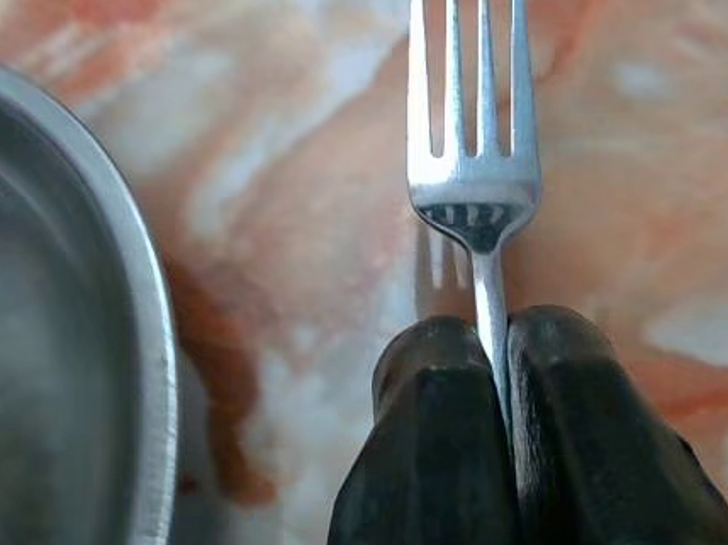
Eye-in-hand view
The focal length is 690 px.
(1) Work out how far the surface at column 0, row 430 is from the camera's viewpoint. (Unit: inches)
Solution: 5.1 inches
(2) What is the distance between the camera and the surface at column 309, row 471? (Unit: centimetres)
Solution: 12.2 centimetres
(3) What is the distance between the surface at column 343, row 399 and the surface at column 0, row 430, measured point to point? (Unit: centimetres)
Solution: 6.5 centimetres
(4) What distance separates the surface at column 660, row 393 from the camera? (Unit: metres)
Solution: 0.124 metres
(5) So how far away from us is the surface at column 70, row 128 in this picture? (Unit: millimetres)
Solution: 128 millimetres
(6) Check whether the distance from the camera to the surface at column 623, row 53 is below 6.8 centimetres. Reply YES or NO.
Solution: NO
